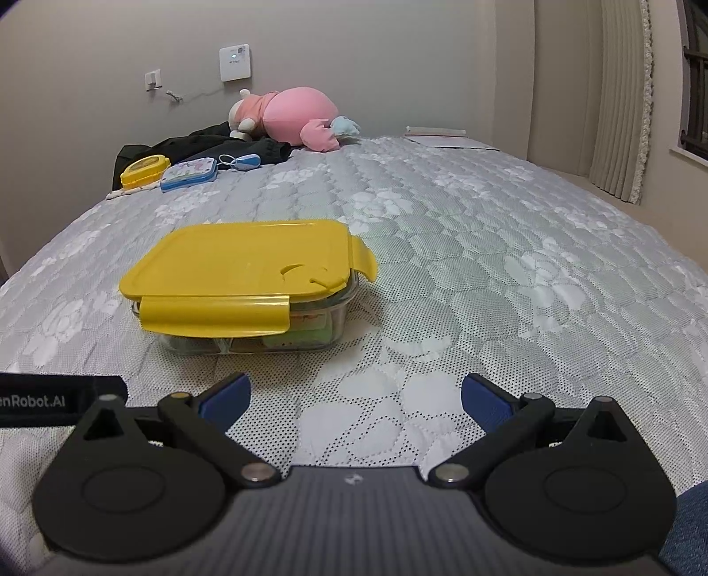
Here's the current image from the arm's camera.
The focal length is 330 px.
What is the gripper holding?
The gripper isn't holding anything.
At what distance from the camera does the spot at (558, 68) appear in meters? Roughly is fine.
1.07 m
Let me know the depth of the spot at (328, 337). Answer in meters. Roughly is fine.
0.26 m
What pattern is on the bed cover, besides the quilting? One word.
Floral
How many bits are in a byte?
There are eight bits in a byte.
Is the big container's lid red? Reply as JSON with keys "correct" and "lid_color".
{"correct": false, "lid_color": "yellow"}
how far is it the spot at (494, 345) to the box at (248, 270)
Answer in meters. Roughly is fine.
0.21 m
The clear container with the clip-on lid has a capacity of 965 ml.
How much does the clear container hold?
The clear container holds 965 ml.
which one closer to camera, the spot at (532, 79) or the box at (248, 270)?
the box at (248, 270)
